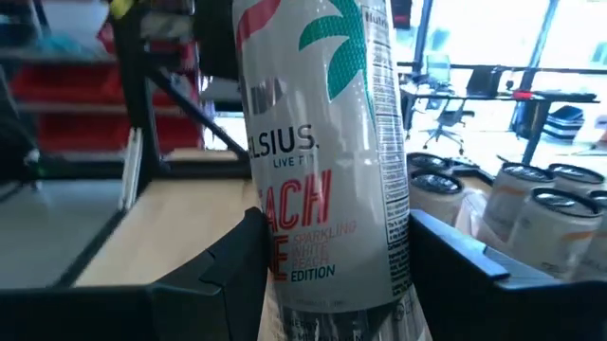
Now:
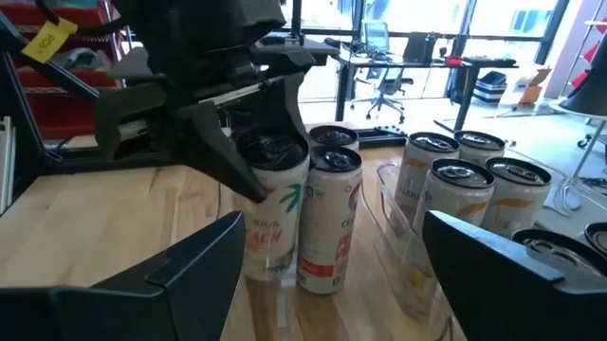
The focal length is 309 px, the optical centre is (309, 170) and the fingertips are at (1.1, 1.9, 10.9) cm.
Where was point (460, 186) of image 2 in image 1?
[564, 213]
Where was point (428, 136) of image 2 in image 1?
[520, 166]
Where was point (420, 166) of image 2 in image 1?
[514, 193]
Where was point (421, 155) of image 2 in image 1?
[515, 183]
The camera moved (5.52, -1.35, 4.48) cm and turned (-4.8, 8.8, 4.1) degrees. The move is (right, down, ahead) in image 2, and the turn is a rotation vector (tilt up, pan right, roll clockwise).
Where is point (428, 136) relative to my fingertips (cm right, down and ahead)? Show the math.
In image 1: (520, 166)
Lens distortion: small, but there's too little parallax to triangulate reliably
Depth ≈ 34.1 cm
Right of the camera = (x − centre x) × depth ÷ focal length = (428 − 309) × 34.1 ÷ 309 = 13.1 cm
Down from the camera = (y − centre y) × depth ÷ focal length = (136 − 170) × 34.1 ÷ 309 = -3.8 cm
From the fingertips = (right, down, depth) − fingertips = (13.1, -3.8, 34.1) − (1.1, 1.9, 10.9) = (12.0, -5.7, 23.2) cm
Between the fingers? no
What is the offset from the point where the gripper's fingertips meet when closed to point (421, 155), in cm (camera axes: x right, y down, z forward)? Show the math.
In image 1: (515, 183)
Lens distortion: small, but there's too little parallax to triangulate reliably
Depth ≈ 31.7 cm
Right of the camera = (x − centre x) × depth ÷ focal length = (421 − 309) × 31.7 ÷ 309 = 11.5 cm
Down from the camera = (y − centre y) × depth ÷ focal length = (155 − 170) × 31.7 ÷ 309 = -1.5 cm
From the fingertips = (right, down, depth) − fingertips = (11.5, -1.5, 31.7) − (1.1, 1.9, 10.9) = (10.4, -3.4, 20.8) cm
Between the fingers? no
